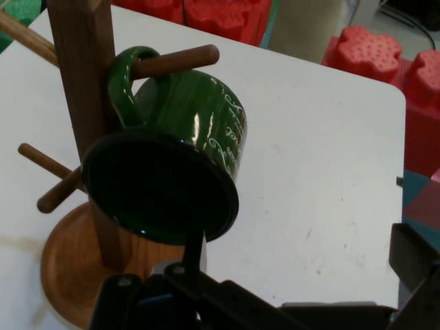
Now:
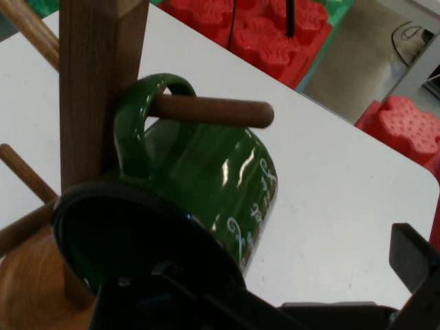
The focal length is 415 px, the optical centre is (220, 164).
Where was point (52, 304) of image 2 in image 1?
[95, 273]
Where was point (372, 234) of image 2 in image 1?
[352, 152]
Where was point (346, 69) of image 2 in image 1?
[304, 15]
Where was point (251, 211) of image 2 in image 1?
[226, 132]
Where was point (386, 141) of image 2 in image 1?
[350, 70]
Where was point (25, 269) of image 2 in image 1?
[64, 252]
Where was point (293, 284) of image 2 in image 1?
[293, 209]
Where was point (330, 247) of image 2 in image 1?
[317, 172]
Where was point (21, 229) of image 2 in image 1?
[61, 189]
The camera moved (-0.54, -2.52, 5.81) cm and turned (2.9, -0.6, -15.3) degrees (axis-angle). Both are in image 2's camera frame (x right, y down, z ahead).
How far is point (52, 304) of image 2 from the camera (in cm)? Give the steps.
In image 1: (95, 273)
Lens distortion: small
With the camera's turn undone = (95, 273) rotated by (-2.9, 0.6, 15.3) degrees = (71, 258)
Shift in y = 258 - 304 = -46 px
Pixels from centre = 258 - 164 = 94 px
Depth = (focal length * move down - pixels from centre * move ahead) / shift = (415 * (-2.52) - 94 * 5.81) / (-46) = (-1045.8 - 546.14) / (-46) = -1591.94 / (-46) = 34.6 cm
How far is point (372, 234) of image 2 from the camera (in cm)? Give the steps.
In image 1: (352, 152)
Lens distortion: small
With the camera's turn undone = (352, 152) rotated by (-2.9, 0.6, 15.3) degrees = (353, 209)
Shift in y = 209 - 234 = -25 px
Pixels from centre = 209 - 164 = 45 px
Depth = (focal length * move down - pixels from centre * move ahead) / shift = (415 * (-2.52) - 45 * 5.81) / (-25) = (-1045.8 - 261.45) / (-25) = -1307.25 / (-25) = 52.3 cm
